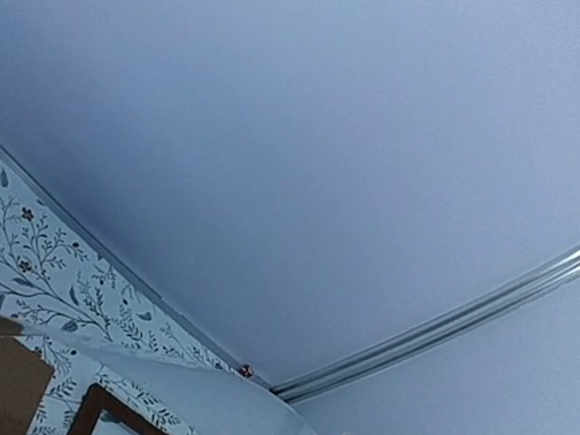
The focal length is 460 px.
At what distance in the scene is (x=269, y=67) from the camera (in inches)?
18.96

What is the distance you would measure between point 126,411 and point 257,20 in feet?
1.54

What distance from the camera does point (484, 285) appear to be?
2.131ft

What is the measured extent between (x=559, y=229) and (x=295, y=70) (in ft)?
1.44

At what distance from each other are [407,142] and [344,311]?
0.937ft

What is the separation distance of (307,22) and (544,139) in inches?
12.89

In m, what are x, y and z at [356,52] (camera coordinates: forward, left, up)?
(0.469, -0.073, 0.178)

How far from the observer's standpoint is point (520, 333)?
60.0 centimetres

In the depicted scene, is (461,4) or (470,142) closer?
(461,4)

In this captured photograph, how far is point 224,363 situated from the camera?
704 mm

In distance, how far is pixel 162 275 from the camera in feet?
2.13

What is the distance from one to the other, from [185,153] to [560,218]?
0.52 m

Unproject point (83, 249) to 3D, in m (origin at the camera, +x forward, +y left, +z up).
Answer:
(0.574, 0.279, -0.042)

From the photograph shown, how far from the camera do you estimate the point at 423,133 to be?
519mm

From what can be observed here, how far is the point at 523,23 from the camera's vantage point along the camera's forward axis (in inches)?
17.18

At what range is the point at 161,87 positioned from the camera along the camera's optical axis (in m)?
0.49

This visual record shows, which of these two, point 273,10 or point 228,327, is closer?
point 273,10

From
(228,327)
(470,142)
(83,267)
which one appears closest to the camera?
(470,142)

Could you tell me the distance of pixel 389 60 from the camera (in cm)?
47.3

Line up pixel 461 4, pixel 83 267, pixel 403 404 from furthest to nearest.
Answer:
pixel 403 404 > pixel 83 267 > pixel 461 4

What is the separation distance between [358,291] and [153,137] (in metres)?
0.36

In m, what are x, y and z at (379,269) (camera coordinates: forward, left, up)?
(0.635, -0.127, -0.073)

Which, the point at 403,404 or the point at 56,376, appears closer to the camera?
the point at 56,376
